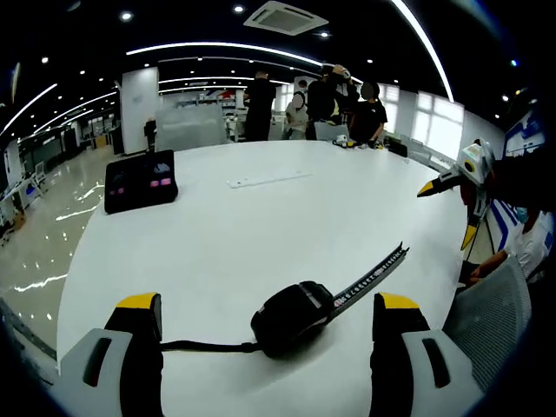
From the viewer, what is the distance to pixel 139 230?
0.324 meters

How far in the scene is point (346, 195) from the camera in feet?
1.747

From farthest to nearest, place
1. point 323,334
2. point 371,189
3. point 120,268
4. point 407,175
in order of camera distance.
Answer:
point 407,175 > point 371,189 > point 120,268 > point 323,334

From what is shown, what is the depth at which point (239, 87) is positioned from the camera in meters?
5.289

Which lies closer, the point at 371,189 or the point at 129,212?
the point at 129,212

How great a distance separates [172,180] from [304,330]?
460mm

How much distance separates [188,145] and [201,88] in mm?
6001

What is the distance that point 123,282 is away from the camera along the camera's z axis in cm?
21.0

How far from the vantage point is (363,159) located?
3.349 ft

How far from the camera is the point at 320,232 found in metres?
0.372

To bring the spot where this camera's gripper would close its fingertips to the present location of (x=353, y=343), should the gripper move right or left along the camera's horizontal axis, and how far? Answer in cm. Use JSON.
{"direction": "right", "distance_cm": 9.7}

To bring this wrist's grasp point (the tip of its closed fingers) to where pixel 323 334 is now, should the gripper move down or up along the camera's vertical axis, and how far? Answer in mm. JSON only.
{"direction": "down", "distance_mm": 95}

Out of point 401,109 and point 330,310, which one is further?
point 401,109

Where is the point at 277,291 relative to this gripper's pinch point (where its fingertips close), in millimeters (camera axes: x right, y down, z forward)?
(1, 54, 131)

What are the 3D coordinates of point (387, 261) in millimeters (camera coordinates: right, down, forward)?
(205, 88, 281)

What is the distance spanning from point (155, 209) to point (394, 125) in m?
6.389

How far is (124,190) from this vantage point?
0.375 m

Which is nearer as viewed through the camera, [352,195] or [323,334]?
[323,334]

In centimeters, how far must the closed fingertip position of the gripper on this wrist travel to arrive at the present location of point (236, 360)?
12.3

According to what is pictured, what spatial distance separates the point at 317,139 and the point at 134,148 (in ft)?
15.727

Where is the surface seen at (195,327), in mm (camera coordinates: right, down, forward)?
(-100, 145, 182)

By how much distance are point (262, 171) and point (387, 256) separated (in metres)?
0.499

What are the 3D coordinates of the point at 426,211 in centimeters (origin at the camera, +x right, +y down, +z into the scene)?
(55.4, -0.4, 49.8)

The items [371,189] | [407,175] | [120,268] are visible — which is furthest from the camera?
[407,175]

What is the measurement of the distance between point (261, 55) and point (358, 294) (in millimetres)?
6006

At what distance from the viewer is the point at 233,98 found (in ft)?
17.122

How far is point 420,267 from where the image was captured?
28.1 cm
